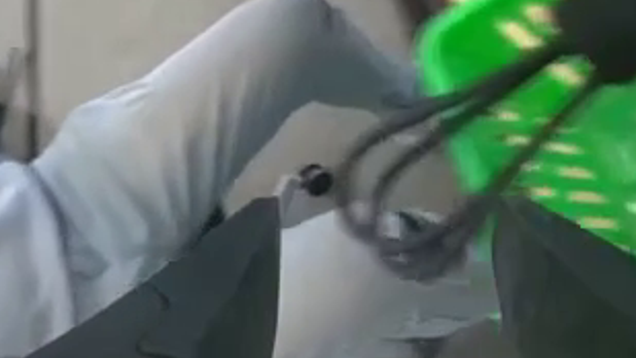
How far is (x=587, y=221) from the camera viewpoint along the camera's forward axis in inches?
6.54

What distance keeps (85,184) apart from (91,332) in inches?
27.59

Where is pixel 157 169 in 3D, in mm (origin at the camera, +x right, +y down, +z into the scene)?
(-172, -11, 719)

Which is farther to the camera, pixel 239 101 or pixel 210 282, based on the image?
pixel 239 101

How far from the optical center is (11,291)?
0.653 metres

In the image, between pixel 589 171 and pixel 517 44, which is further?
pixel 589 171

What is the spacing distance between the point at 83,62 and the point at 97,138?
151.6cm

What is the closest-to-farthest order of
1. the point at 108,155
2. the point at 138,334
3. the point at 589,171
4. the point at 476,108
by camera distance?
the point at 138,334 → the point at 476,108 → the point at 589,171 → the point at 108,155

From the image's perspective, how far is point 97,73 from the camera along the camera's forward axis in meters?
2.046

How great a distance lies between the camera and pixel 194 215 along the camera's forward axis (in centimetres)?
75.8

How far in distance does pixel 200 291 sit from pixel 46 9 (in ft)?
8.516

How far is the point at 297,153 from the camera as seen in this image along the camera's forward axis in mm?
1364

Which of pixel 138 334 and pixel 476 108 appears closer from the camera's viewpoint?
pixel 138 334

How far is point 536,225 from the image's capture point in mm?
94

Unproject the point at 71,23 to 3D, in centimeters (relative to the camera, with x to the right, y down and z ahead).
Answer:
(-83.8, -52.8, 222.9)

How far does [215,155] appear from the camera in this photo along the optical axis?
2.425 ft

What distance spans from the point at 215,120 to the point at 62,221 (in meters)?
0.197

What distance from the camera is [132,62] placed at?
191.3cm

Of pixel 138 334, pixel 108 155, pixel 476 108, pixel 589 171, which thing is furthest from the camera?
pixel 108 155

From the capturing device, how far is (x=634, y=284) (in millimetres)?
75

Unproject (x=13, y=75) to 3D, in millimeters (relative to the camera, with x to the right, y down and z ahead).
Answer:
(-1140, -391, 2479)

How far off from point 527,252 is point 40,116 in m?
2.384

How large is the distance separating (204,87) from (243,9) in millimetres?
105
